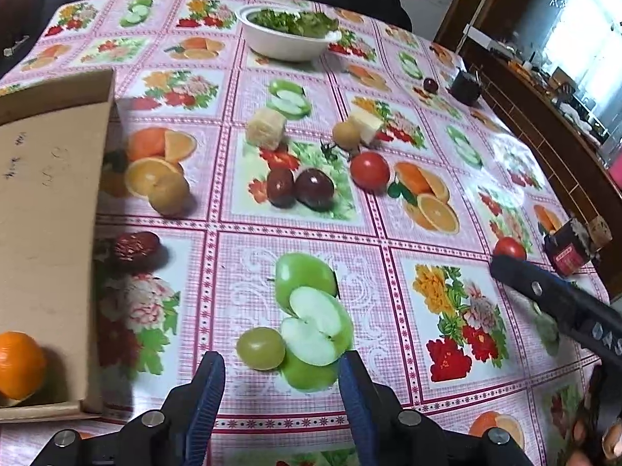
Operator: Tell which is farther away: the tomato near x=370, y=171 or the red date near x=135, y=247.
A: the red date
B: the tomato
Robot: B
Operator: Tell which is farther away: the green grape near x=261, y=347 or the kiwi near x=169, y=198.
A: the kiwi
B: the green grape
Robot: A
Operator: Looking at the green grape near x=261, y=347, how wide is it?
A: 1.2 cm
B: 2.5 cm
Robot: B
